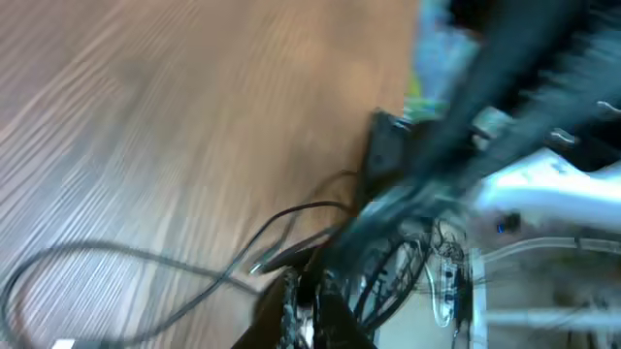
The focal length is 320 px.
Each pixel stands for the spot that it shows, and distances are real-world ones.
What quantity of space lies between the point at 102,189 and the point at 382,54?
0.48 meters

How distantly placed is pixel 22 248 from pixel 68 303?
6.1cm

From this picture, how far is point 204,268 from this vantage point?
1.058 ft

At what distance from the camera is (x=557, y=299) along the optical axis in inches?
68.34

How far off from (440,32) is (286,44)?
1.598 ft

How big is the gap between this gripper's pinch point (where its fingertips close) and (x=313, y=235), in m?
0.29

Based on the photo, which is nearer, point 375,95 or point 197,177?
point 197,177

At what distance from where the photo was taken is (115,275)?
289 millimetres

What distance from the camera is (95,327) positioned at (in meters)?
0.27

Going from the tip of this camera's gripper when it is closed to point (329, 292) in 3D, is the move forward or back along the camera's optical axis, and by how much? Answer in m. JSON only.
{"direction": "back", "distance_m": 0.018}

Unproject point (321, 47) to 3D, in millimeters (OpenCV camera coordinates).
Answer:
(16, -203, 502)

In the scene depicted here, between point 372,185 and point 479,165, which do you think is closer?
point 479,165

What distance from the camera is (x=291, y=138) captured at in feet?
1.38

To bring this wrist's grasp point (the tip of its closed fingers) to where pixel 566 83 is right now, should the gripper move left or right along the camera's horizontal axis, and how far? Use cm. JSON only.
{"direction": "right", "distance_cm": 7.0}

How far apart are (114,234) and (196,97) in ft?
0.59

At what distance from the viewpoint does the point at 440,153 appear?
0.10 meters

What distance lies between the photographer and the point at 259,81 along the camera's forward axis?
1.408 feet

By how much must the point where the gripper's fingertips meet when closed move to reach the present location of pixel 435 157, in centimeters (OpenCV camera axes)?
(4.0, -3.9, 0.5)

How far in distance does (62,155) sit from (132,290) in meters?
0.15

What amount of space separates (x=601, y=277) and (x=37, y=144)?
2241 millimetres

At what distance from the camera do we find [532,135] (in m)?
0.09

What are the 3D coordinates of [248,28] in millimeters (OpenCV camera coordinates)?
(-91, -212, 454)

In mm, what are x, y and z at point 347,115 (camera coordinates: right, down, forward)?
(55, -89, 475)

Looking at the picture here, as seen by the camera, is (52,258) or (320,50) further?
(320,50)

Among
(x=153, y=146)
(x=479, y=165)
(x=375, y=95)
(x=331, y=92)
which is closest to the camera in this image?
(x=479, y=165)

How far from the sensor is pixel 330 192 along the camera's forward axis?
416 millimetres

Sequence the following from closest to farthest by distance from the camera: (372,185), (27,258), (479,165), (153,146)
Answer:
(479,165) → (27,258) → (153,146) → (372,185)
